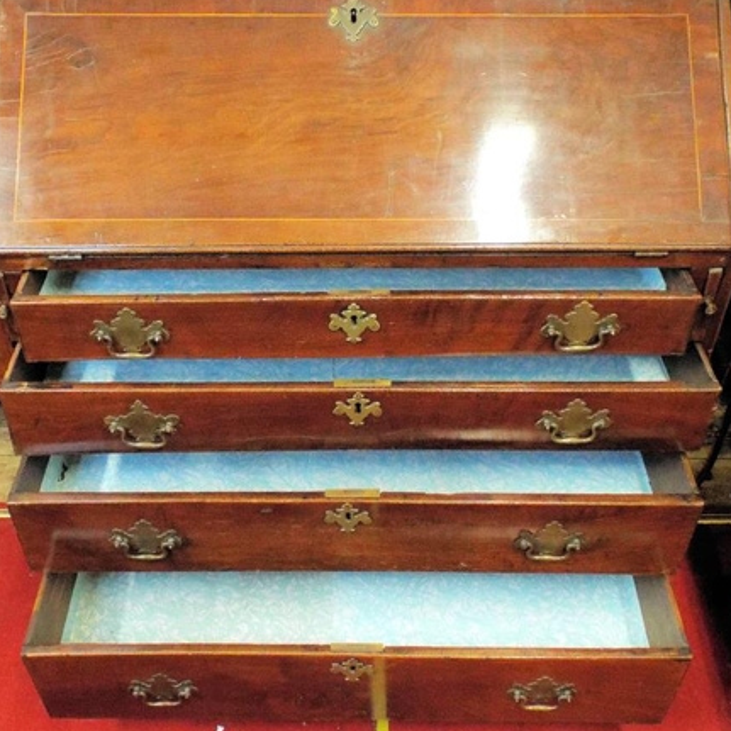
**Question:** Tell me the distance from the camera to the open drawer at (362, 404). Use centimetres. A rough figure will do.
**Answer:** approx. 176 centimetres

**Question:** The wooden bureau at (360, 311) — depth? Use centimetres. A rough figure will do.
**Answer:** approx. 170 centimetres

**Question:** what depth is the point at (716, 170) at
Use centimetres. A rough figure will do.
**Answer:** approx. 173 centimetres

**Question:** Could you check if the point at (299, 85) is closer to the camera than 100 centimetres? Write 1 for yes and 0 for no.
**Answer:** 0

